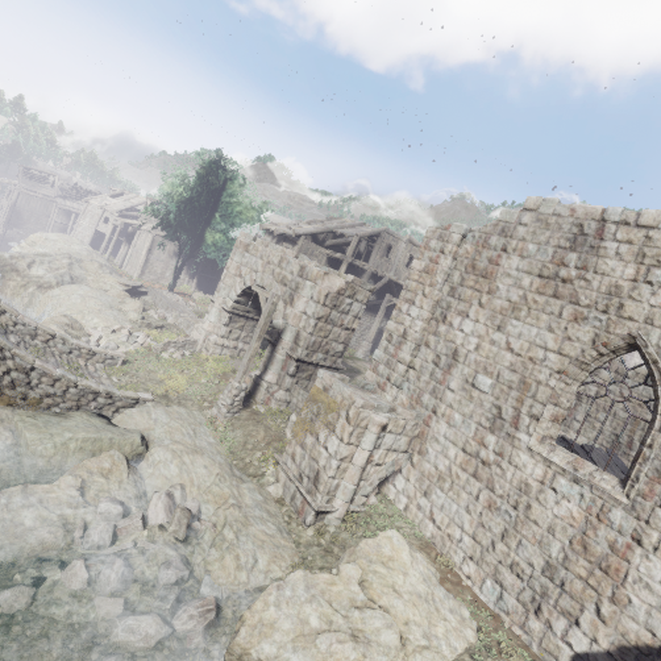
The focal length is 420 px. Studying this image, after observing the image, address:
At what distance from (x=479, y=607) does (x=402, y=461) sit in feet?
12.1

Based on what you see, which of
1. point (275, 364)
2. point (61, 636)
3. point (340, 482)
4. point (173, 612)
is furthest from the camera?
point (275, 364)

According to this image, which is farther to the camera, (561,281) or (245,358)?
(245,358)

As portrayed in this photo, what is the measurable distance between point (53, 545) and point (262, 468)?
5.90m

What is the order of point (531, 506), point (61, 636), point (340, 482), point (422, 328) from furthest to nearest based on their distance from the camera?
point (422, 328) > point (340, 482) > point (531, 506) > point (61, 636)

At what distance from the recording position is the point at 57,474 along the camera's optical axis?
35.4ft

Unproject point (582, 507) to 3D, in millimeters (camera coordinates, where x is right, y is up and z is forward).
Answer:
(5309, -3725, 9730)

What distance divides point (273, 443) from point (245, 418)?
1.78 m

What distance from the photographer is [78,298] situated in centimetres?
2376

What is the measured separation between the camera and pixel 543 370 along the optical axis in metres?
10.9

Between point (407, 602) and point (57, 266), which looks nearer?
point (407, 602)

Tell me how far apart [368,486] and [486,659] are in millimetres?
4284

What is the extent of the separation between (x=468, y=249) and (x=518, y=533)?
7.55 metres

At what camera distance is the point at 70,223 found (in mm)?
59764

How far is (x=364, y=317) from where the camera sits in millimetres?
31414

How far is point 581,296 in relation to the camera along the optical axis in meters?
10.6

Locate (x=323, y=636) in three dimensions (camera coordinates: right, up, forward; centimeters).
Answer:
(-16, -499, 729)

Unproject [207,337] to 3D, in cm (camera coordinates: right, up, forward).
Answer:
(-620, -32, 2064)

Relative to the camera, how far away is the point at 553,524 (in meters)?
10.0

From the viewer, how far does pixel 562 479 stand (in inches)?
398

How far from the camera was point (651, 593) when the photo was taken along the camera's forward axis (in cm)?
870

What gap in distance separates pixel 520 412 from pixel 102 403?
1256cm

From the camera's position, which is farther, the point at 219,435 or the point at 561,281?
the point at 219,435
